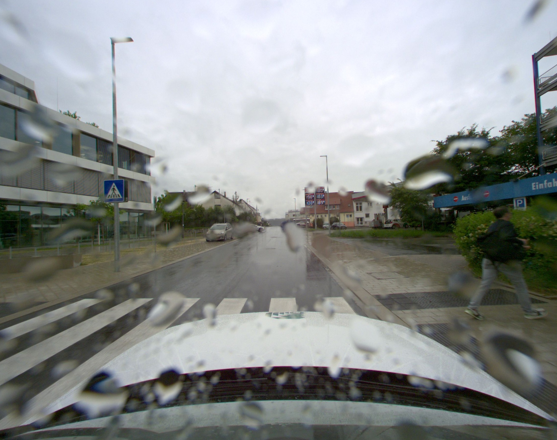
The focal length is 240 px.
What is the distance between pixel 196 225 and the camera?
181 ft

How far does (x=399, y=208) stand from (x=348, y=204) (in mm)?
41870

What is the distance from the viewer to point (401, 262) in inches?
318

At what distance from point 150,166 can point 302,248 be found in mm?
36573

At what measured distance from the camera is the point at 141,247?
54.2 ft

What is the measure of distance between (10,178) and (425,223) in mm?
38513

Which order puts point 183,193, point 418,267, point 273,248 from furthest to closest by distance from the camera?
point 183,193 → point 273,248 → point 418,267

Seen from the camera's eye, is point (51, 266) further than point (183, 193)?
No

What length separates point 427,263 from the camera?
7.54 meters

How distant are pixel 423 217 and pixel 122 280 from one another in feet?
76.7

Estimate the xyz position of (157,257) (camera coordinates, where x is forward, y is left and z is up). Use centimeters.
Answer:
(1117, 561, -175)

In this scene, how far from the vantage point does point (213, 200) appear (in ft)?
194

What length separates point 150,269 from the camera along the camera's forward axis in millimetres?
8170

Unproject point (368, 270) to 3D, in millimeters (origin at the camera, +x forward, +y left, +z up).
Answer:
(7196, -2747, -1510)

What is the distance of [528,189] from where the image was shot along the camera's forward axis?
1366 cm

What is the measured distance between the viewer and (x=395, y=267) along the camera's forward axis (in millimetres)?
7251

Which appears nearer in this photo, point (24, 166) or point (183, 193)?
point (24, 166)

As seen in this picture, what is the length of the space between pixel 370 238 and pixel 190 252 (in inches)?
629

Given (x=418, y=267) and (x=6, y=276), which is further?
(x=6, y=276)

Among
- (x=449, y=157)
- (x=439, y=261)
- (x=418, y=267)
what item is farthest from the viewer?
(x=449, y=157)

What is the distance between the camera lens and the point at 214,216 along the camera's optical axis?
169 ft

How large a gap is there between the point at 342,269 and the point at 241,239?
17023 mm

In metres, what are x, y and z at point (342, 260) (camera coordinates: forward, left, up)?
(9.24, -2.50, -1.55)
